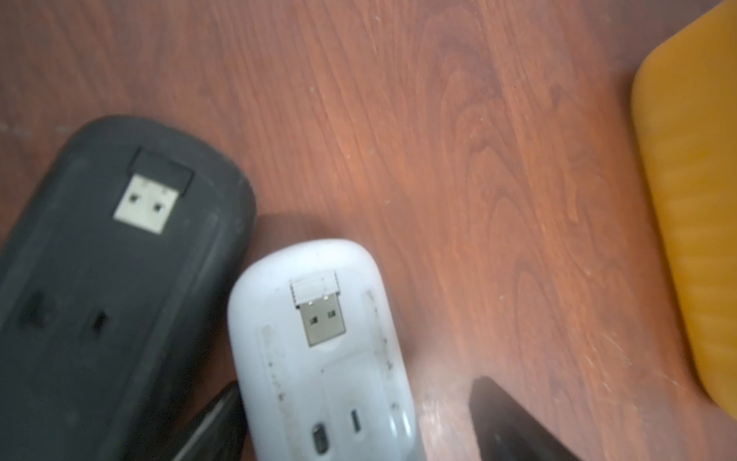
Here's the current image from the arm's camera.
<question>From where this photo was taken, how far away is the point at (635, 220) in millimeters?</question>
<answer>roughly 164 millimeters</answer>
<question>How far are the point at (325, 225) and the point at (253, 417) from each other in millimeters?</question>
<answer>roughly 66 millimeters</answer>
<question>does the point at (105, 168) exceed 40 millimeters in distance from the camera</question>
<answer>yes</answer>
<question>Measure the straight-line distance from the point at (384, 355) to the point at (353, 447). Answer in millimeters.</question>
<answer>roughly 26 millimeters</answer>
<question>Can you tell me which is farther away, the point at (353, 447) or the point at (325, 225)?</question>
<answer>the point at (325, 225)</answer>
